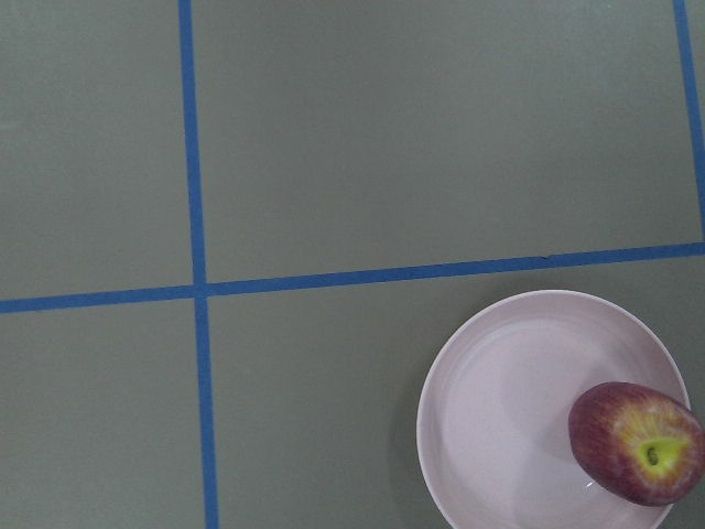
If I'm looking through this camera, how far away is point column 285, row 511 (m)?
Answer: 0.385
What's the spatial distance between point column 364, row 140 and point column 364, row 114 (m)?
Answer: 0.021
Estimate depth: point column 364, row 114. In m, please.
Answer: 0.405
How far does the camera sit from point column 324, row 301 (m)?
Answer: 0.395
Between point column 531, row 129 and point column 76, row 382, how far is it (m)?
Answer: 0.404
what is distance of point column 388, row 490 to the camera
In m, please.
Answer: 0.388
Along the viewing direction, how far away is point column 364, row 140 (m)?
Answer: 0.404
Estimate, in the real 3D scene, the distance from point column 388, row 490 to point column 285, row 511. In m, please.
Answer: 0.079
